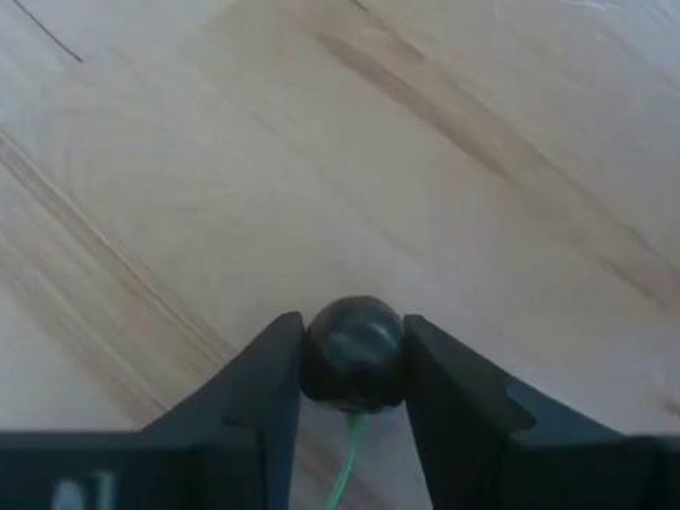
Query: What's the camera-distance offset of the point at <373, 48> beyond the dark round berry at <353, 352>?
Result: 3.0cm
Query: closest to cam between the point at <415, 425> and the point at <524, 285>?
Result: The point at <415, 425>
Query: the depth at the point at <608, 262>?
Result: 11.8cm
Query: Pick the farther one: the point at <0, 104> or the point at <201, 403>.
Result: The point at <0, 104>
Query: Estimate how far from the lens the thin green stem at <347, 465> is.
Result: 10.1cm
Query: What's the depth to the point at <418, 36>?
Result: 12.3cm
